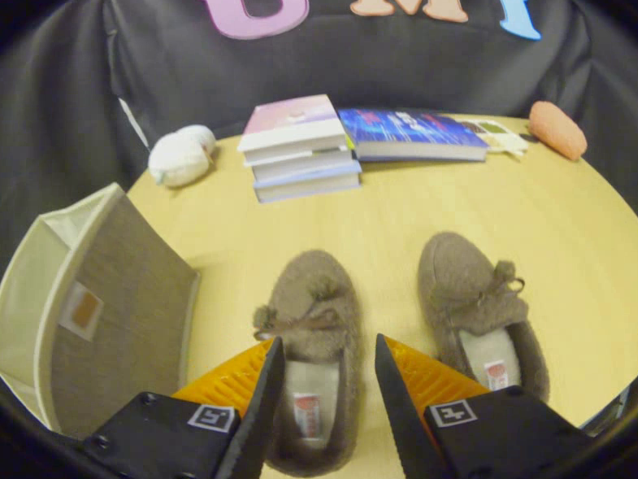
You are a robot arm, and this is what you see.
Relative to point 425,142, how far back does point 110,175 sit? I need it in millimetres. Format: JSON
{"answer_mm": 201}
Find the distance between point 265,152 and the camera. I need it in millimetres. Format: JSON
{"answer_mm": 360}
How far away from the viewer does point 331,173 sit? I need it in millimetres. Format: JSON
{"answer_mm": 382}
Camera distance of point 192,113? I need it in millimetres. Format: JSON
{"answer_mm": 669}
